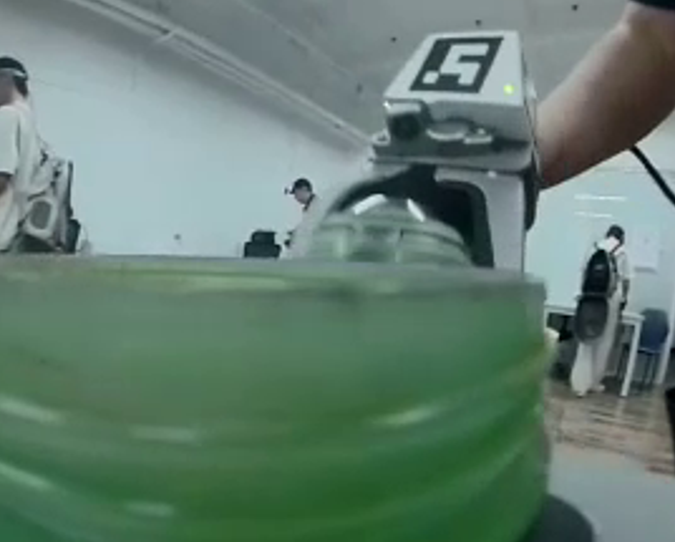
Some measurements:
Input: Please tell me the depth of the point at x=56, y=39 as seen from the camera. Write numbers in words.
Output: Two hundred thirty-five centimetres
Input: Please determine how far apart the point at x=142, y=142 and the point at x=56, y=39 are. Write numbers in words.
Output: One hundred twenty-eight centimetres
Input: Please tell me the depth of the point at x=81, y=129 as seen from the camera. Write numbers in words.
Output: Two hundred seventy-three centimetres
Input: Can you tell how far the point at x=129, y=8 is from the camera? Write numbers in words.
Output: Two hundred forty centimetres
Input: Give me the range from the camera to the point at x=346, y=23. Write numbers in words.
Output: Four hundred twenty-one centimetres
Input: Find the depth of the point at x=164, y=61. Write numbers in words.
Output: Three hundred thirty-one centimetres
